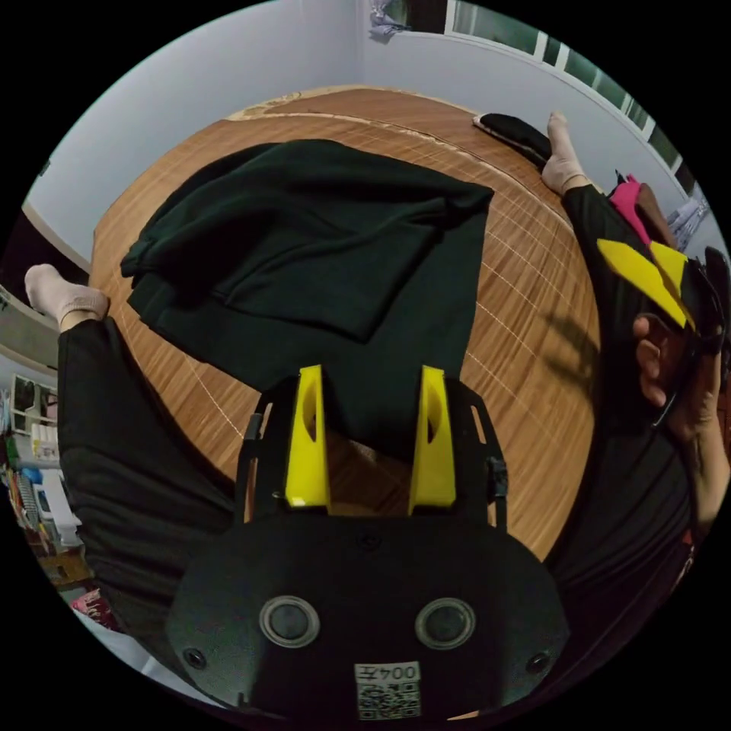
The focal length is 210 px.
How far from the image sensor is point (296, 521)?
0.158ft

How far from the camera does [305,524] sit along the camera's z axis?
48 millimetres

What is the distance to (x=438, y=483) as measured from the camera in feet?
0.213

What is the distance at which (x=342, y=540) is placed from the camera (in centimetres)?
4.5

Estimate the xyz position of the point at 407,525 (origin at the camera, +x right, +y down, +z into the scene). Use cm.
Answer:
(1.0, 4.1, 4.8)

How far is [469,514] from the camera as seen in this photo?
2.18 inches

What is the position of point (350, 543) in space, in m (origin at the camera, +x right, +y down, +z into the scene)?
(-0.005, 0.043, 0.044)

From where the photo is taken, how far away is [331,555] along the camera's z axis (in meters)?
0.041

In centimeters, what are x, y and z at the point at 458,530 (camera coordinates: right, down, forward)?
(2.4, 4.3, 4.6)

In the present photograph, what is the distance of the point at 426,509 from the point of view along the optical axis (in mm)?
60

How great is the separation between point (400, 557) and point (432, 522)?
0.042 feet

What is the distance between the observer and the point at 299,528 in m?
0.046

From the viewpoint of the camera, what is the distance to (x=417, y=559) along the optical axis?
0.133ft
